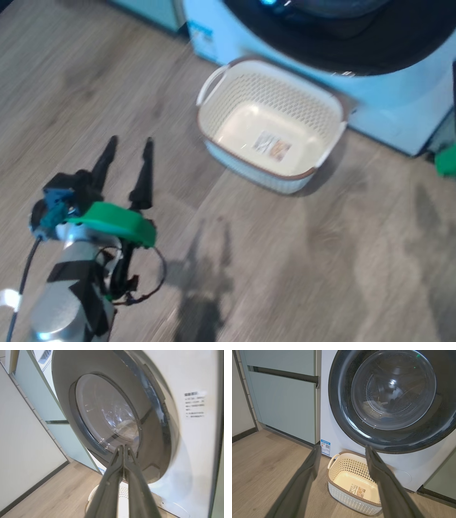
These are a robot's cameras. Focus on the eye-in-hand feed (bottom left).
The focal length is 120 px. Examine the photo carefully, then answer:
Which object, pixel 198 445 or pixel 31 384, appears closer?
pixel 198 445

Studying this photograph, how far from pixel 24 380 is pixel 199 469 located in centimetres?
97.8

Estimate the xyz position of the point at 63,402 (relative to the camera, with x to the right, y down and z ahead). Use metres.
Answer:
(-0.185, -0.120, 0.454)

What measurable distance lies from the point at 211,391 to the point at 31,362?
69.6cm

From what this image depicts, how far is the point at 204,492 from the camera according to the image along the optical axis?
244 millimetres

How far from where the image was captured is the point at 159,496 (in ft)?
1.348

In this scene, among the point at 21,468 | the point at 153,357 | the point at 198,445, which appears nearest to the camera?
the point at 153,357

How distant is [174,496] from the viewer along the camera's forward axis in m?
0.341

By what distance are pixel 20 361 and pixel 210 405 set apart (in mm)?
861

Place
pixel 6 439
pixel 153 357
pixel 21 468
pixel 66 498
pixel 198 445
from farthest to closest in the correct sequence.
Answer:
pixel 21 468
pixel 6 439
pixel 66 498
pixel 198 445
pixel 153 357

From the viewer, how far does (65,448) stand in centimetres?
112.9

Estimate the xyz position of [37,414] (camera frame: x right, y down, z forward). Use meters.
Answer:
(-0.613, -0.166, 0.998)

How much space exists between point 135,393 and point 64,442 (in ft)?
2.981

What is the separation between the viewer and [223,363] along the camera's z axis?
0.387 ft

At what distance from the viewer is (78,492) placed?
80.9 cm

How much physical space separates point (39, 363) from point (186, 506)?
0.759 metres

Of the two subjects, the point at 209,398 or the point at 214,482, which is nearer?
the point at 209,398

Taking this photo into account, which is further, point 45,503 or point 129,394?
point 45,503

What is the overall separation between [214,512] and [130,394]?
1.186ft

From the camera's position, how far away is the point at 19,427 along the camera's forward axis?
3.100 ft

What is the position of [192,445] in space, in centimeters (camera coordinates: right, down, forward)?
(15.7, 2.3, 20.7)

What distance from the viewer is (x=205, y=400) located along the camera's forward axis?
0.500 feet

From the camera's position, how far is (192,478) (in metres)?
0.249
